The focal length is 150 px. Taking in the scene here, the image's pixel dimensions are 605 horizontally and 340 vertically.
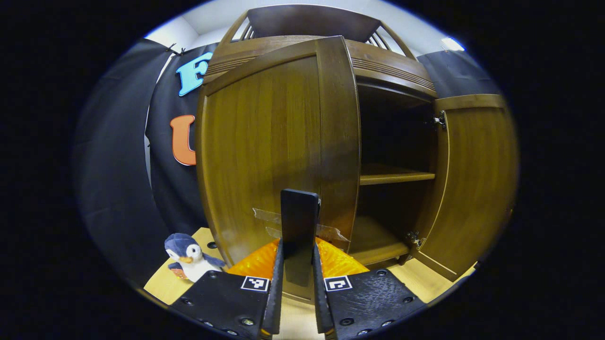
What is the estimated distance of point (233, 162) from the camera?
0.20 meters

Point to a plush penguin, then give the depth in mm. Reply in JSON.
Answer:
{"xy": [189, 257], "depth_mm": 223}

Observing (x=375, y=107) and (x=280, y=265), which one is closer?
(x=280, y=265)

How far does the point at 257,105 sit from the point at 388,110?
15.66 inches

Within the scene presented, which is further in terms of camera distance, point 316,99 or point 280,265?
point 316,99

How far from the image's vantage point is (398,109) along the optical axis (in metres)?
0.35

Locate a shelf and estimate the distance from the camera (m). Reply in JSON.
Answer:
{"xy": [396, 176], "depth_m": 0.254}

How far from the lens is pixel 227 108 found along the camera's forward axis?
0.19 metres

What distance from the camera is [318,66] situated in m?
0.12

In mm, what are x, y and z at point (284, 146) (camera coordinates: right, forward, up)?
(-19, 160, 31)

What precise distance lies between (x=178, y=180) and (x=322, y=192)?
783 millimetres

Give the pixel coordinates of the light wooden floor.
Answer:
(163, 283)

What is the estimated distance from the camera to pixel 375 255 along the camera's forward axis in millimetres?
349

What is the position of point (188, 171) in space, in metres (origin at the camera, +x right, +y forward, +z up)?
(-0.556, 0.592, 0.001)

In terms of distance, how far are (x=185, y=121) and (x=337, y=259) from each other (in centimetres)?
83.2

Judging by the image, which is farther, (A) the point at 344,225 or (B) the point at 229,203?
(B) the point at 229,203

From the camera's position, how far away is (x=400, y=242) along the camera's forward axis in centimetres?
37.2

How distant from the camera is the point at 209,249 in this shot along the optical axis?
1.540 ft

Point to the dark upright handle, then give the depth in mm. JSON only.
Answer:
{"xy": [299, 222], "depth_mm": 112}

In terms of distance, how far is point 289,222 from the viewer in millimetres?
116

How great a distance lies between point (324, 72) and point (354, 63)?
0.589ft
